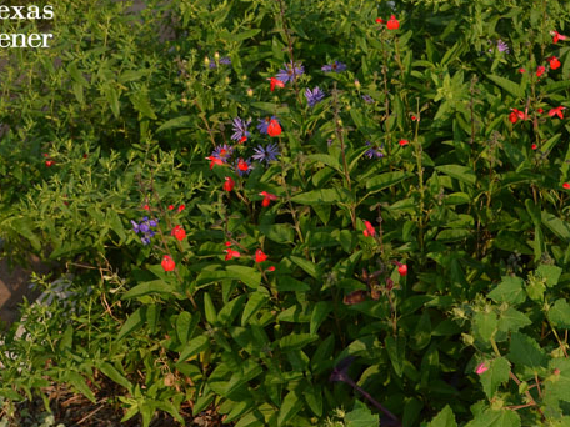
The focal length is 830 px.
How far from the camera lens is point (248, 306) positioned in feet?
10.3

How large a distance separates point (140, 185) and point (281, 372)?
2.87 feet

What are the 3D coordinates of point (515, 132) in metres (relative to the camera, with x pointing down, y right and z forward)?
(-0.33, 0.95, 3.33)

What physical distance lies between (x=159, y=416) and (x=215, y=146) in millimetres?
1182

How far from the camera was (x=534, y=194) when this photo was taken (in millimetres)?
3215

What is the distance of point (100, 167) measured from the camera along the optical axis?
3.65 m

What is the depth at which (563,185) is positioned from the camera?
295 centimetres

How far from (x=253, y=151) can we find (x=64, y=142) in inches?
30.5

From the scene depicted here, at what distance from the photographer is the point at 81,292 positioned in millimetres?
3653

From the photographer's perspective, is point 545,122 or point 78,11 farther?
point 78,11

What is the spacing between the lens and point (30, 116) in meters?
4.02

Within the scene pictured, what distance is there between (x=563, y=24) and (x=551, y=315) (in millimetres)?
1627

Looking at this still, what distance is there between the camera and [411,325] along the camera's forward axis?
3.04 m

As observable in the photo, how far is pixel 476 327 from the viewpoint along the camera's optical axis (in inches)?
89.3

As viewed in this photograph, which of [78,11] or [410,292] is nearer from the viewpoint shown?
[410,292]

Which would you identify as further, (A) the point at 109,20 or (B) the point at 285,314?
(A) the point at 109,20

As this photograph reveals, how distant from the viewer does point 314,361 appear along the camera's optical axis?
315cm

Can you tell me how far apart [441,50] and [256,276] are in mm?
1517

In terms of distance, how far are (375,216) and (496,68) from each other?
89cm

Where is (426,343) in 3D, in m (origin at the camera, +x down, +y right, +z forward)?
(0.47, 0.51, 2.97)

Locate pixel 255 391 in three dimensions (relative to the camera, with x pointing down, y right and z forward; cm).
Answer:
(69, -11, 327)
